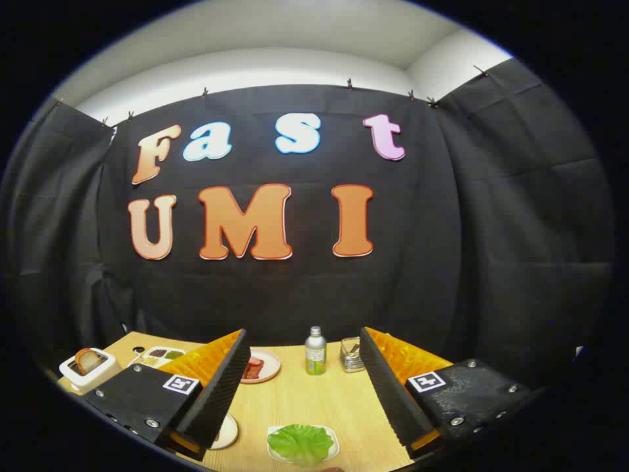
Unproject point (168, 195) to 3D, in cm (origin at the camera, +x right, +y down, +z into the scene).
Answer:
(-65.3, -21.8, 79.4)

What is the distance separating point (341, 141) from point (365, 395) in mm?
1064

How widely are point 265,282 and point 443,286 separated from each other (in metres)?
0.776

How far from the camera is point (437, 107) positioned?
0.893 meters

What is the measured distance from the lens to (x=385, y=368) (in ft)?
0.279

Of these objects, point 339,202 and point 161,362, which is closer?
point 161,362

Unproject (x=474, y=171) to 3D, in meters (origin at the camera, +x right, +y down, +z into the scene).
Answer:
(0.738, -0.350, 0.746)

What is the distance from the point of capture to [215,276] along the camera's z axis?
2.647 feet

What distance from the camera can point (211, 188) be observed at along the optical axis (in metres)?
0.806

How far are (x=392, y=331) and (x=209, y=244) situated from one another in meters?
0.905

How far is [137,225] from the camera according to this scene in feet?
2.579

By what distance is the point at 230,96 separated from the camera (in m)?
0.846

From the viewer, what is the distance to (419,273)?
0.843 metres

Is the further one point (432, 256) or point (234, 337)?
point (432, 256)

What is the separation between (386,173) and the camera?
2.858ft

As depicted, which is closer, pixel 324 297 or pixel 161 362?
pixel 161 362

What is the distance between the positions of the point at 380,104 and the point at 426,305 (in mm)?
1167
